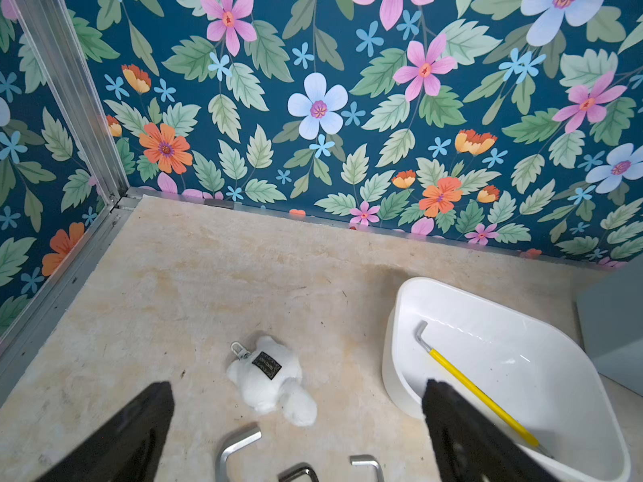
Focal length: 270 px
The spot at (612, 372) farther than the spot at (208, 45) by, in cm? Answer: 6.5 centimetres.
Find the white plush toy. Give the pixel, then the depth in cm. It may not be in the frame, in which case answer 'skip'. Answer: (272, 383), 27.8 centimetres
Can you tell me whether the spot at (106, 339) or the spot at (462, 79) is closer to the camera? Answer: The spot at (106, 339).
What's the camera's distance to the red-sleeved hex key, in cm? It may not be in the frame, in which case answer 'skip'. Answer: skip
